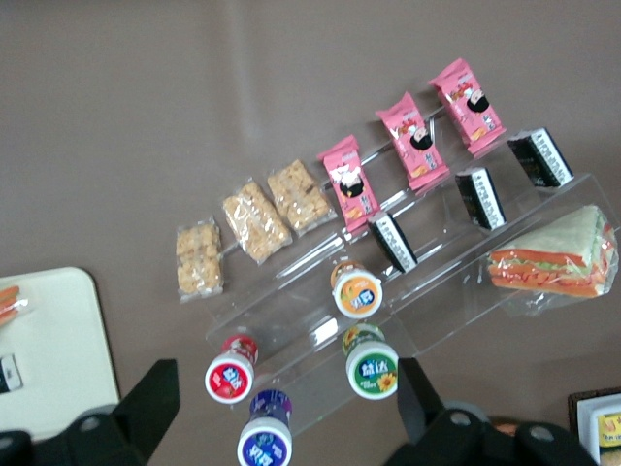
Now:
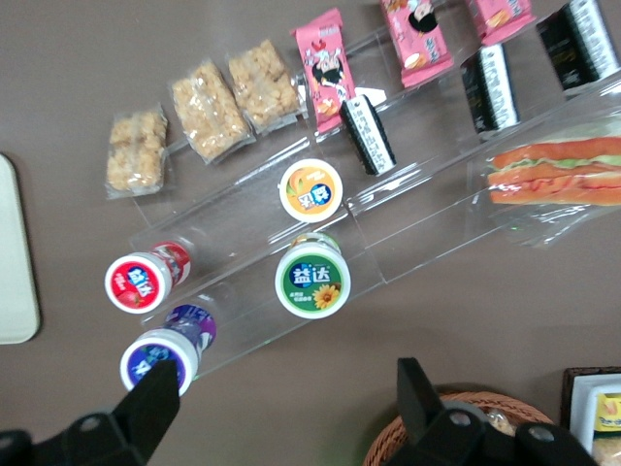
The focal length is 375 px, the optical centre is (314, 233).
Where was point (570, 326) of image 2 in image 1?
[567, 359]
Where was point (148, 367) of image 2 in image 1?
[259, 449]
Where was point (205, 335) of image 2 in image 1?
[287, 414]
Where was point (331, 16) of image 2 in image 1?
[349, 141]
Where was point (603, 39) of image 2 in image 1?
[557, 158]
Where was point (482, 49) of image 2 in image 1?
[473, 173]
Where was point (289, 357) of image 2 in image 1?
[337, 412]
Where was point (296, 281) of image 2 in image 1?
[364, 373]
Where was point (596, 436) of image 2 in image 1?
[602, 451]
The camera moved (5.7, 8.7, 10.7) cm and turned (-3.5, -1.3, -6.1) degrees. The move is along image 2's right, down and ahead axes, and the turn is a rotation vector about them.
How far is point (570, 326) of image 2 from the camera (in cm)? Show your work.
Match in image 1: (567, 359)
Lens distortion: small
With the camera's turn undone = (567, 359) rotated by (3.5, 1.3, 6.1) degrees = (561, 362)
Parallax in y = 362 - 326 = 36 px
Pixels from centre = 362 - 233 = 129 px
Depth = (focal length * move down - pixels from centre * move ahead) / parallax = (375 * 8.7 - 129 * 10.7) / 36 = (3262.5 - 1380.3) / 36 = 1882.2 / 36 = 52.3 cm
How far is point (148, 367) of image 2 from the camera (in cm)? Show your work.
Match in image 1: (259, 449)
Lens distortion: small
With the camera's turn undone = (259, 449) rotated by (3.5, 1.3, 6.1) degrees = (249, 413)
Parallax in x = 249 - 148 = 101 px
Pixels from centre = 249 - 314 = -65 px
Depth = (focal length * move right - pixels from centre * move ahead) / parallax = (375 * 5.7 - (-65) * 10.7) / 101 = (2137.5 - (-695.5)) / 101 = 2833 / 101 = 28.0 cm
